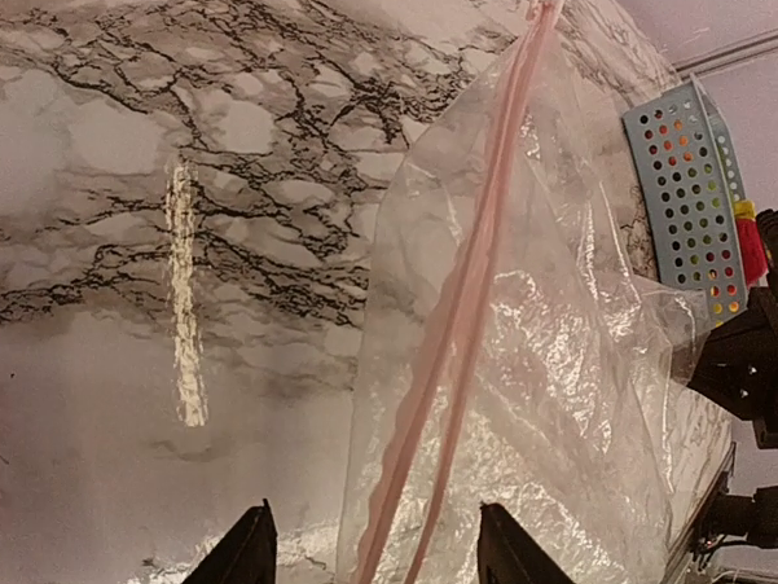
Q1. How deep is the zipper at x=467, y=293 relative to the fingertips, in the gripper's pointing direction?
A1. Something like 11.2 centimetres.

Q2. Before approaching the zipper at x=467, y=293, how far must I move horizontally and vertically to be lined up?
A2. Jog 4.1 centimetres to the right and 1.1 centimetres up.

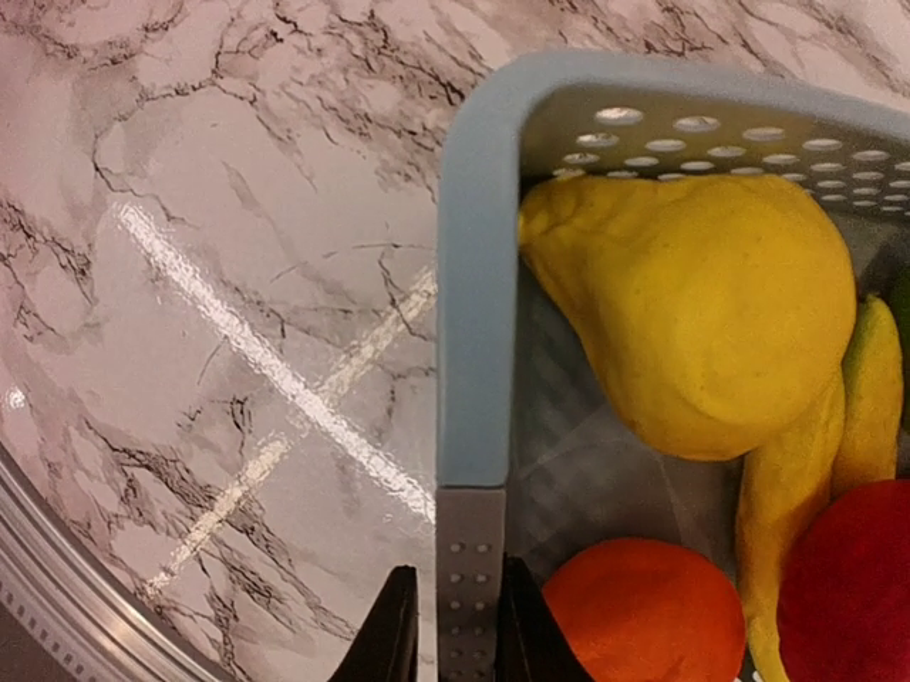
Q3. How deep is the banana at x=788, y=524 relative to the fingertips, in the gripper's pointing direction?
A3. Something like 2.2 centimetres.

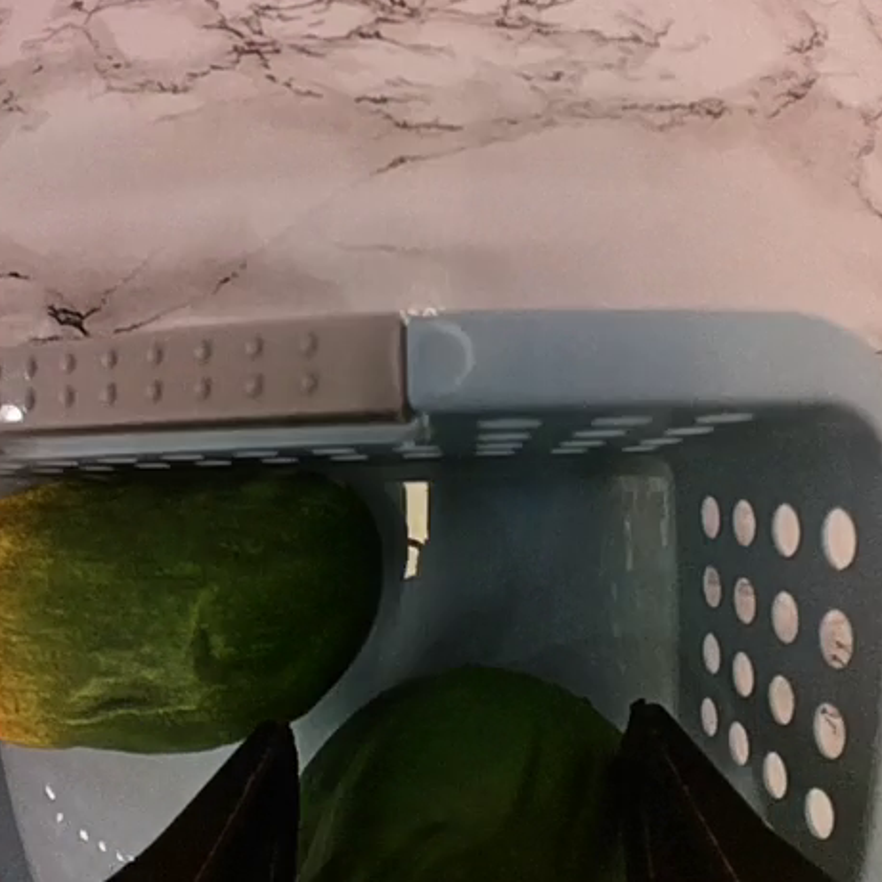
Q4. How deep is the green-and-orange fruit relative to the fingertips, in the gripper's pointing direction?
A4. Something like 1.6 centimetres.

